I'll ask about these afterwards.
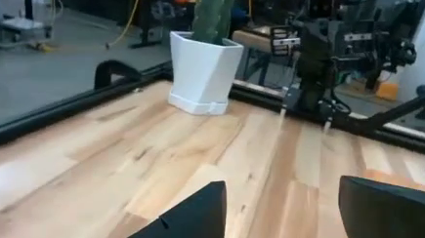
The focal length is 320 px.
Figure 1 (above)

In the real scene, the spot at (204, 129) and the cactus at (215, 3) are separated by 0.231 m, point to point.
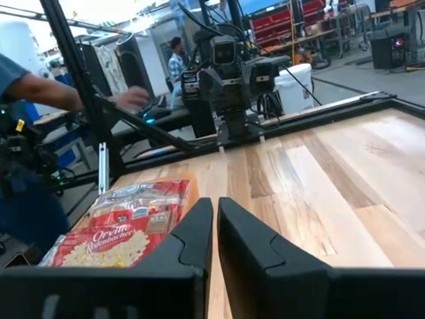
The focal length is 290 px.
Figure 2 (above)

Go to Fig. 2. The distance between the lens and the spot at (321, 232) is 0.424 m.
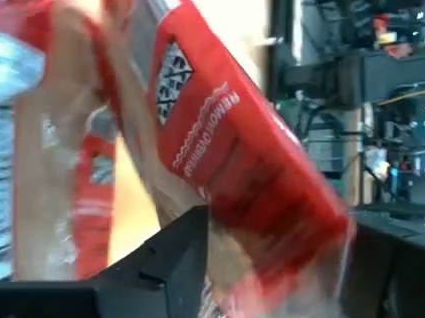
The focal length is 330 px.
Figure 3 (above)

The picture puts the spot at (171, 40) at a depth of 0.106 m.
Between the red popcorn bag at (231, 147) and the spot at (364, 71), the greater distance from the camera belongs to the spot at (364, 71).
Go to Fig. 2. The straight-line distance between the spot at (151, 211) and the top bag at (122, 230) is 0.048 m.
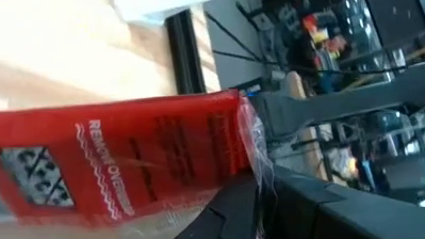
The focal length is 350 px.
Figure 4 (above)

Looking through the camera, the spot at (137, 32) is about 0.539 m away.
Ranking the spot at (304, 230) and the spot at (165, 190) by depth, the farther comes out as the spot at (165, 190).
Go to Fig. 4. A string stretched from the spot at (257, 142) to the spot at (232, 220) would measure 0.036 m.
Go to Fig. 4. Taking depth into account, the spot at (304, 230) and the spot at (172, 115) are 0.066 m apart.
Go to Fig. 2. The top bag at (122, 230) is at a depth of 0.379 m.
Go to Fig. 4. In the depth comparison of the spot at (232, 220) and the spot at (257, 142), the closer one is the spot at (232, 220).
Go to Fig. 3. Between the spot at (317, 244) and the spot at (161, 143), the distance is 0.066 m.
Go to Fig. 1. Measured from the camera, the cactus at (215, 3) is 0.592 m away.
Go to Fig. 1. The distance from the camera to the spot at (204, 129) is 0.607 m.
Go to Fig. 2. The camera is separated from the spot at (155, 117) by 1.374 m.
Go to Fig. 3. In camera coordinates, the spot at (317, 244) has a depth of 0.081 m.
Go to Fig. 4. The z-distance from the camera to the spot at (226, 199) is 0.079 m.
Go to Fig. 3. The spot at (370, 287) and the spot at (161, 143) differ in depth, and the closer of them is the spot at (370, 287).
